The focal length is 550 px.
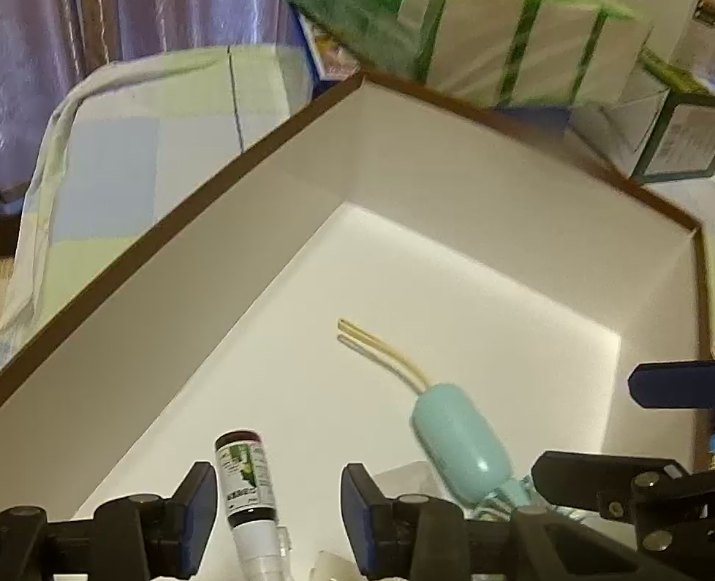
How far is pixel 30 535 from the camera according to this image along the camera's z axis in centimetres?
7.1

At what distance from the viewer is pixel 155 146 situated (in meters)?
0.440

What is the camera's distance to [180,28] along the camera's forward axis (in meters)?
1.253

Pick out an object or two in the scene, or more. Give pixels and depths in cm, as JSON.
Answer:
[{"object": "white-lined box", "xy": [178, 316], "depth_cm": 25.2}, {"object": "small spray bottle", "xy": [252, 521], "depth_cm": 22.7}]

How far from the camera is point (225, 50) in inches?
22.68

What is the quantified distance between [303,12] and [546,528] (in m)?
0.491

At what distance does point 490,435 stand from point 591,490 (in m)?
0.129

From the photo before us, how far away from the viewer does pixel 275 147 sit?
0.277 metres

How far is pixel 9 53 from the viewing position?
44.50 inches

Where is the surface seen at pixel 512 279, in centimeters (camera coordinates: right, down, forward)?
(11.6, -1.0, 39.5)

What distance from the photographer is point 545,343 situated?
36.1cm

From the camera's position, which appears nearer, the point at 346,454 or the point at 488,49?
the point at 346,454

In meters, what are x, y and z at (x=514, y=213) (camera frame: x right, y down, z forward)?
(0.108, -0.054, 0.361)

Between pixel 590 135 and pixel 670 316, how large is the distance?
1.133 feet

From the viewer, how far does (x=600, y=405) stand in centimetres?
33.3

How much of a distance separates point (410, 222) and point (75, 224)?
0.250 metres

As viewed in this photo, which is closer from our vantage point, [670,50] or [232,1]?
[670,50]

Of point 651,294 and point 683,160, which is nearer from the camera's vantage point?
point 651,294
